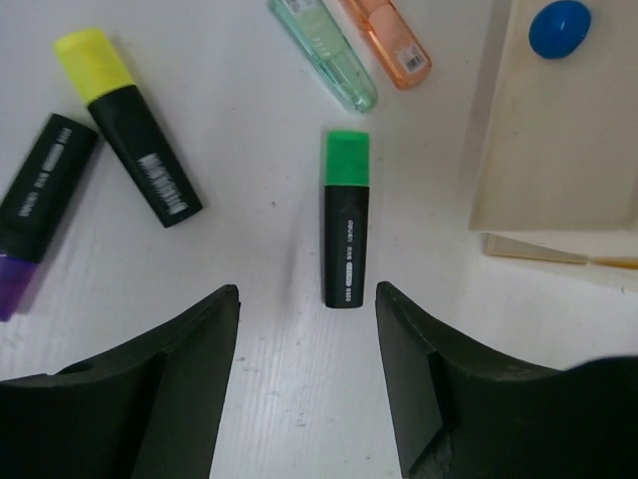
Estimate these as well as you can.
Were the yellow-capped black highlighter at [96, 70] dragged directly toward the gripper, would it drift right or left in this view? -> Right
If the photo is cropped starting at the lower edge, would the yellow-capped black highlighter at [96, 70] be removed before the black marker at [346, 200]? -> No
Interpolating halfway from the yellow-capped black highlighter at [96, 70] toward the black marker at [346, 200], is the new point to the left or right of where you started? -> Right
